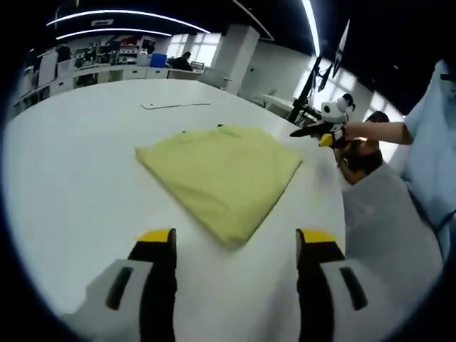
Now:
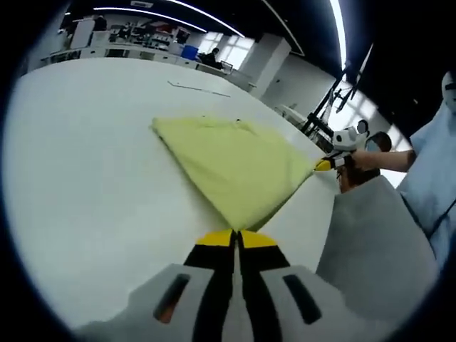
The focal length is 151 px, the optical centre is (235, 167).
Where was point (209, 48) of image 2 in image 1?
[177, 51]
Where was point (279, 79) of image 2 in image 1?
[253, 68]
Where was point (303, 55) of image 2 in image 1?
[272, 40]
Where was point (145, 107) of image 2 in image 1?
[122, 158]
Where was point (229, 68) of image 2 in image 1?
[201, 66]
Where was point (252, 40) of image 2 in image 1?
[219, 35]
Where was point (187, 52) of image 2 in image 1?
[156, 60]
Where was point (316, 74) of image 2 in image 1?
[290, 56]
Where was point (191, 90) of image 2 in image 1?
[168, 110]
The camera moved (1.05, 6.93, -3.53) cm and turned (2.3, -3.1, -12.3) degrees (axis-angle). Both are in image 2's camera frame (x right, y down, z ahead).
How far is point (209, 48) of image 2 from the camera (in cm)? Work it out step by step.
Match in image 1: (177, 51)
Lens distortion: too large to triangulate
Depth ≈ 512.3 cm
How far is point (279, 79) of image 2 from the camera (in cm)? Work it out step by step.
Match in image 1: (253, 68)
Lens distortion: too large to triangulate
Depth ≈ 444.5 cm
